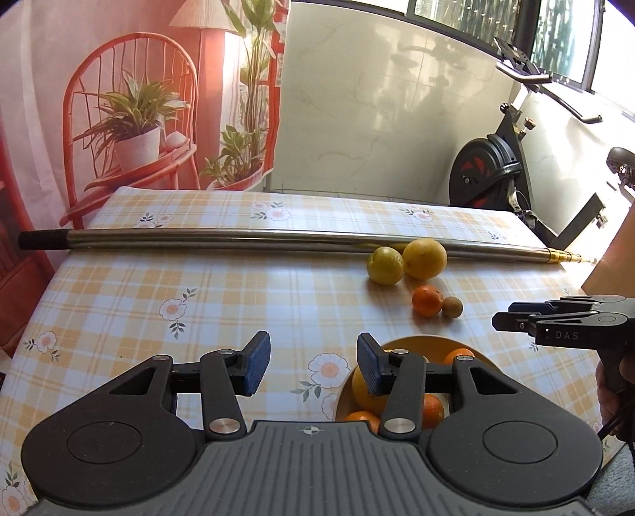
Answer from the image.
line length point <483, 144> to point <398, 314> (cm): 122
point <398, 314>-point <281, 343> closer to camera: point <281, 343>
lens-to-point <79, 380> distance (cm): 21
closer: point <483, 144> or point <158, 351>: point <158, 351>
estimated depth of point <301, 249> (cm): 38
